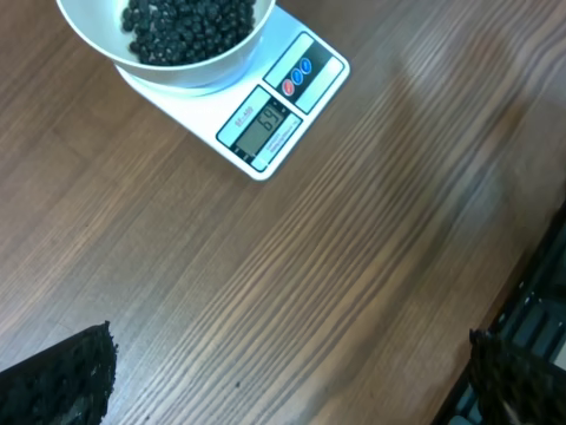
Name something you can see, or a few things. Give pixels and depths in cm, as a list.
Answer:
- bowl (183, 73): 28.7 cm

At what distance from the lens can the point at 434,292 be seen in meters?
0.365

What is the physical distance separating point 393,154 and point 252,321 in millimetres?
214

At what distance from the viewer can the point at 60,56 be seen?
382 mm

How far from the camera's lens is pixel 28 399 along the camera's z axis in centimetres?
6.9

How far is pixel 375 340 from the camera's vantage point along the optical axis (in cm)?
35.6

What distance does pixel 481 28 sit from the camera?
41.0cm

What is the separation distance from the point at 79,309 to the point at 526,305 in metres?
0.416

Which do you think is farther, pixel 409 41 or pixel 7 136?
pixel 409 41

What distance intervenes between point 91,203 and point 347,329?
0.266m

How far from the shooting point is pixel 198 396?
0.342 metres

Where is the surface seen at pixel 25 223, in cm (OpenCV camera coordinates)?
(-23.4, 1.0, 35.7)

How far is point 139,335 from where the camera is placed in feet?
1.139

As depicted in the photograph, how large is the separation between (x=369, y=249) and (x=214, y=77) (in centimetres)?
20.9

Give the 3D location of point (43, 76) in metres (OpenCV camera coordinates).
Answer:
(-0.231, -0.131, 0.378)

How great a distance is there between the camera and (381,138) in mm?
385

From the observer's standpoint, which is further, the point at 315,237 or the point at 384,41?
the point at 384,41
